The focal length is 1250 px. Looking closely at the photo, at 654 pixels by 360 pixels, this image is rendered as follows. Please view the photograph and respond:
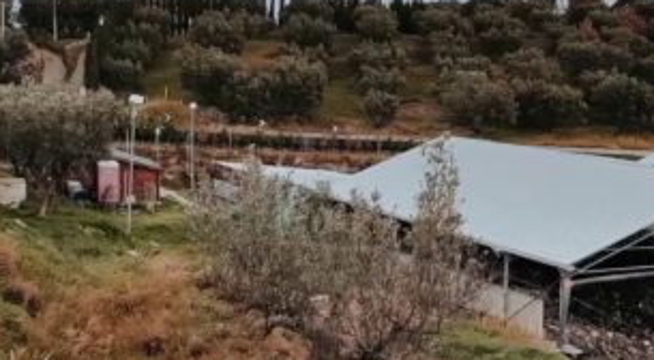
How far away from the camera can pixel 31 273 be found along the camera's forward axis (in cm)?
1470

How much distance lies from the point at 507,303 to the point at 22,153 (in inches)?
417

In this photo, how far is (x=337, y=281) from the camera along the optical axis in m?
9.63

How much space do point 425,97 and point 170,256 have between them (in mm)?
31606

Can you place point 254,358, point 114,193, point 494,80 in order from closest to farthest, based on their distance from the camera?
point 254,358 → point 114,193 → point 494,80

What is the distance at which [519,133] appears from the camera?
45.8 metres

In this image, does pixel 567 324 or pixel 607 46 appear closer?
pixel 567 324

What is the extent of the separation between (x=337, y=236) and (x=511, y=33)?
156 feet

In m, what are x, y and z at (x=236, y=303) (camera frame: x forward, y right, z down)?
(10.89, -0.79, 1.08)

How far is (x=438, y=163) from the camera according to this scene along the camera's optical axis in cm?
949

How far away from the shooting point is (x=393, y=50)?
53707 mm

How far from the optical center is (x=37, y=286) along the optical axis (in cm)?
1390

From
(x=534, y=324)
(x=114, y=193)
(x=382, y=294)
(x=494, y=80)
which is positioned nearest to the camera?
(x=382, y=294)

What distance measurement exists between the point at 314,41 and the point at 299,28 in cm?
103

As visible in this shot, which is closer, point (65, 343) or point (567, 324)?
point (65, 343)

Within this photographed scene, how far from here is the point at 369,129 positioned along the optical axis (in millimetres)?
45168

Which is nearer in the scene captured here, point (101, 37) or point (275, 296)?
point (275, 296)

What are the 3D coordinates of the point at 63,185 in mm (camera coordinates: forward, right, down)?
(26360, -5599, 114)

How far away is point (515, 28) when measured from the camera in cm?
5734

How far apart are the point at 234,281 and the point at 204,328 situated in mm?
2234

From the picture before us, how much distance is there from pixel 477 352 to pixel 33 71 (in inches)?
1178

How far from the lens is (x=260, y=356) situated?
1178cm

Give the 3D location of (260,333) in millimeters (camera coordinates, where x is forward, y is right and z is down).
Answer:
(11874, -634, 1461)
